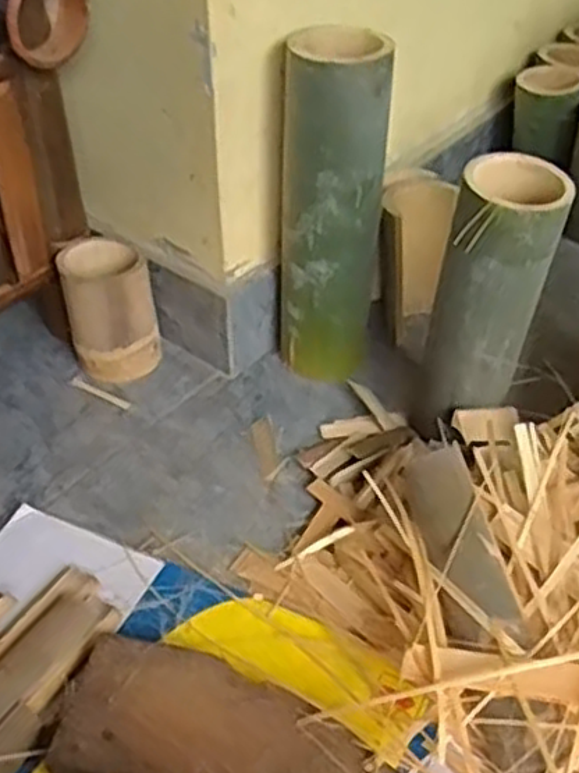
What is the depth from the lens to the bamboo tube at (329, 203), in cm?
84.9
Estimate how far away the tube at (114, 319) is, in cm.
90.8
